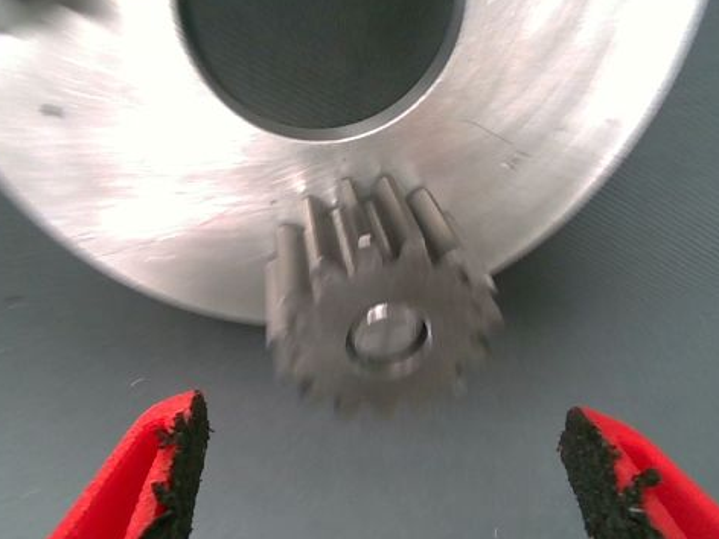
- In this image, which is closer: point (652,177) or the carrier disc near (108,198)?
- The carrier disc near (108,198).
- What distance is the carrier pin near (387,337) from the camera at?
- 101 mm.
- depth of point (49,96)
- 100 mm.
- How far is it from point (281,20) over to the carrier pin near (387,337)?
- 60 mm.
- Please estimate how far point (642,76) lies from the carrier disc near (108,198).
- 105 mm.
